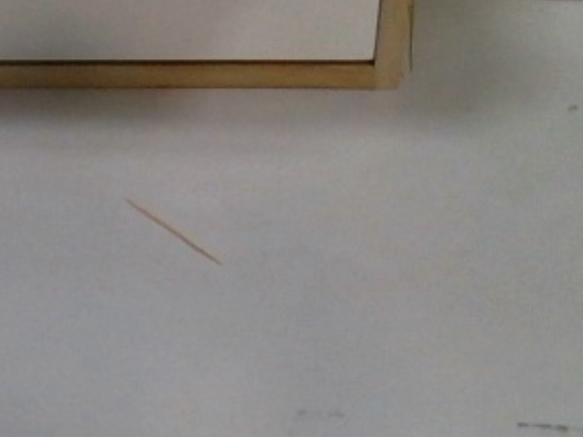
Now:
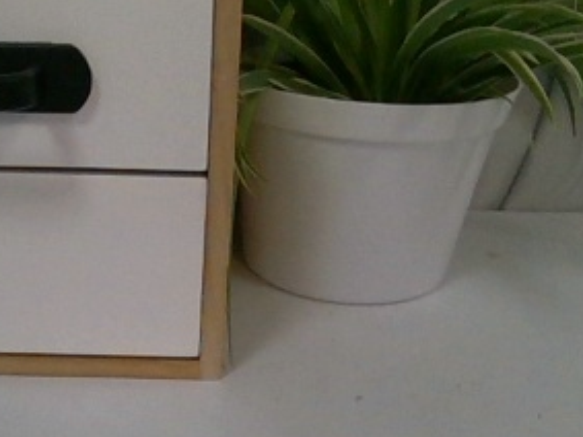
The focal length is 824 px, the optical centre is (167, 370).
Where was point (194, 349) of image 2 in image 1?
[369, 53]
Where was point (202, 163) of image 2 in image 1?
out of view
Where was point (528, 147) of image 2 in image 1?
out of view
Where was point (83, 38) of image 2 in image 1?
out of view
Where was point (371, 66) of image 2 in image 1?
out of view
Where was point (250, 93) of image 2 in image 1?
out of view
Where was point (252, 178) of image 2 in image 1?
out of view
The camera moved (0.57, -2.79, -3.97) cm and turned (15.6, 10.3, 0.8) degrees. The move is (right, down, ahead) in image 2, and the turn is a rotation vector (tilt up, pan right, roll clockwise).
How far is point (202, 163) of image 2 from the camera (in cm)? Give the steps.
Match in image 1: out of view, so can't triangulate
Depth: about 37.9 cm
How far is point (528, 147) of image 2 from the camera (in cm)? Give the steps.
Match in image 1: out of view, so can't triangulate
Depth: about 64.3 cm
